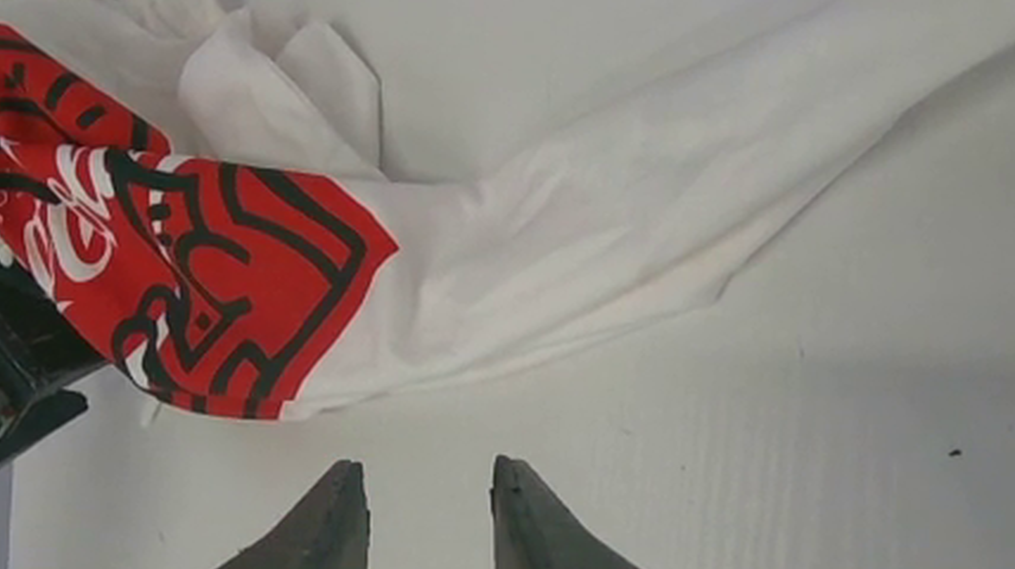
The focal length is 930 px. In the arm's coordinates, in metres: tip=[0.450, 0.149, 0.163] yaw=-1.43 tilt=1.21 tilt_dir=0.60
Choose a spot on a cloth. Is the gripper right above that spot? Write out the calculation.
Cloth: pixel (216, 228)
Going straight down, the gripper lands at: (854, 475)
Offset right in the image ≈ -0.212 m
Offset up in the image ≈ 0.097 m
Image right, in the arm's axes = (cos(yaw), sin(yaw)) = (cos(-1.43), sin(-1.43)) = (0.140, -0.990)
Image up, in the arm's axes = (-sin(yaw), cos(yaw)) = (0.990, 0.140)
Move = offset right × image right + offset up × image up = -0.212 × (0.140, -0.990) + 0.097 × (0.990, 0.140) = (0.066, 0.223) m
Goal = tip + move = (0.450, 0.149) + (0.066, 0.223) = (0.516, 0.372) m
Distance to move = √(0.066² + 0.223²) = 0.233 m
Lined up (within 0.02 m)? 0.233 ≥ 0.02, so no
